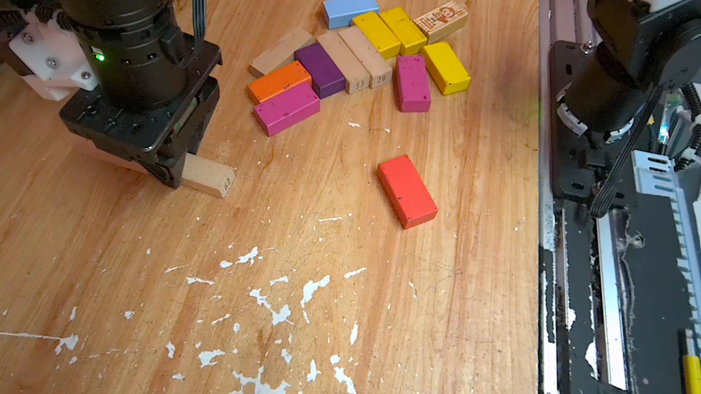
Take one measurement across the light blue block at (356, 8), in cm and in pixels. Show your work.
Real size ≈ 6.5 cm
Edge pixels: (324, 15), (378, 5)
Size in the image = √((378 − 324)² + (15 − 5)²) = 55 px
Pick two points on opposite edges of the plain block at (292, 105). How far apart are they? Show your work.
Real size ≈ 6.3 cm
Edge pixels: (260, 123), (315, 94)
Size in the image = √((315 − 260)² + (123 − 94)²) = 62 px
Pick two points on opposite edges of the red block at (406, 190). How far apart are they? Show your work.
Real size ≈ 6.2 cm
Edge pixels: (390, 160), (423, 222)
Size in the image = √((423 − 390)² + (222 − 160)²) = 70 px
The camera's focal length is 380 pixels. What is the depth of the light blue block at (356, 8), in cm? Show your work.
Distance from the camera = focal length × real size ÷ size in the image = 380 × 6.5 ÷ 55 = 44.9 cm
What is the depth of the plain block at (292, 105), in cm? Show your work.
Distance from the camera = focal length × real size ÷ size in the image = 380 × 6.3 ÷ 62 = 38.6 cm
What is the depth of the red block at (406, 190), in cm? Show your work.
Distance from the camera = focal length × real size ÷ size in the image = 380 × 6.2 ÷ 70 = 33.7 cm
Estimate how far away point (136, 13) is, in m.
0.201
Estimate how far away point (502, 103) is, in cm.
39.5
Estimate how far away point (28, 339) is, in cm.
28.4
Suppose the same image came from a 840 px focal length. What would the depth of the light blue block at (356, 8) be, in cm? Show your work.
Distance from the camera = focal length × real size ÷ size in the image = 840 × 6.5 ÷ 55 = 99.3 cm
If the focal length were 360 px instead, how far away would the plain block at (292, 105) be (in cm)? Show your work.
Distance from the camera = focal length × real size ÷ size in the image = 360 × 6.3 ÷ 62 = 36.6 cm
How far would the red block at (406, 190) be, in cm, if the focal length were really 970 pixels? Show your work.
Distance from the camera = focal length × real size ÷ size in the image = 970 × 6.2 ÷ 70 = 85.9 cm
